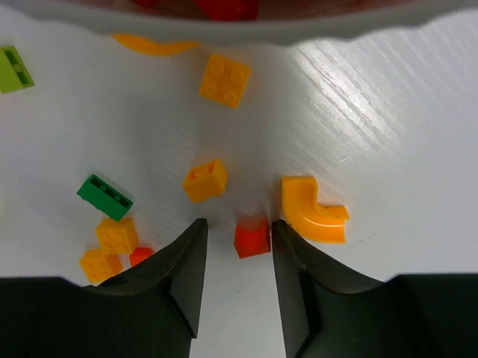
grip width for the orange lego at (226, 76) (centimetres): 1.6
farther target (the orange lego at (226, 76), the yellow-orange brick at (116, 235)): yellow-orange brick
